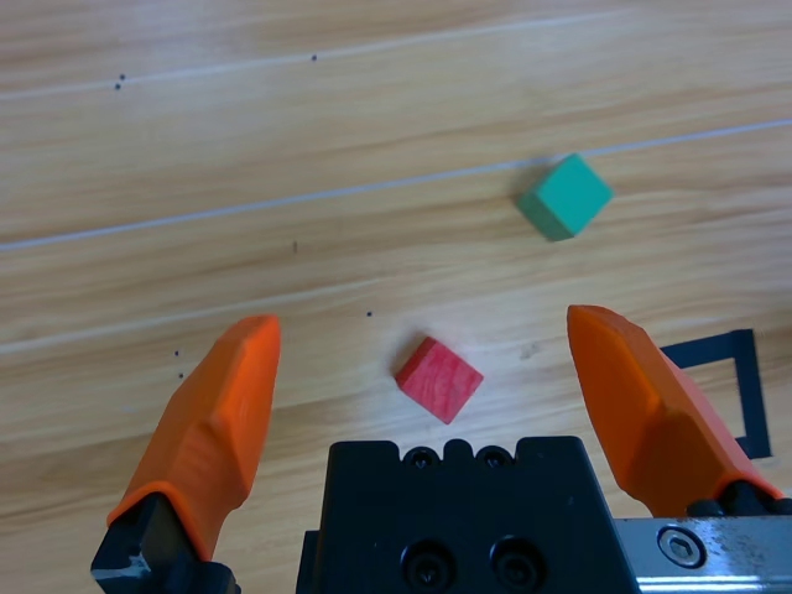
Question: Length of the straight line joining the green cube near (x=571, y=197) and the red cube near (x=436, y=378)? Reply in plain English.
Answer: That's roughly 14.8 cm.

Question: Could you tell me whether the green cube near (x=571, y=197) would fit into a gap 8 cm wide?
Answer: Yep

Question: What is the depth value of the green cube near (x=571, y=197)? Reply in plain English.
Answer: It's roughly 32.0 cm from the lens.

